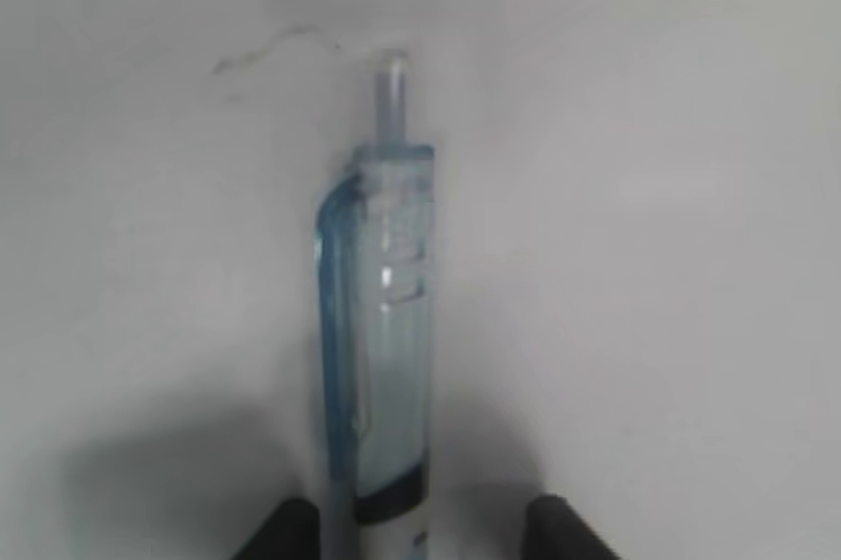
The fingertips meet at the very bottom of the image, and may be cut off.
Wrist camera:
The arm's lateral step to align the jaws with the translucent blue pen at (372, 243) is 7 millimetres to the left.
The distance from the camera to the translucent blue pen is 97 millimetres.
